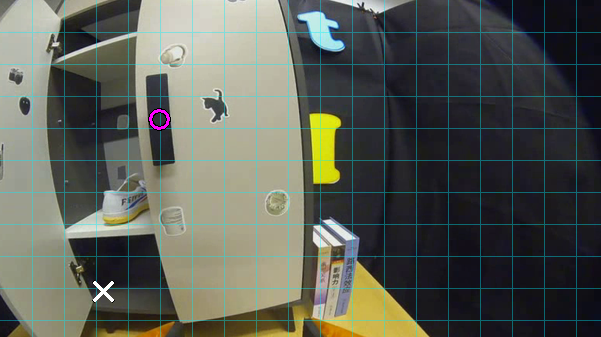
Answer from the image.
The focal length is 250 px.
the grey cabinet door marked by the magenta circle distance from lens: 0.294 metres
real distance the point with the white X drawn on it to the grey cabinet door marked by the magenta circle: 0.489 metres
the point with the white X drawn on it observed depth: 0.366 metres
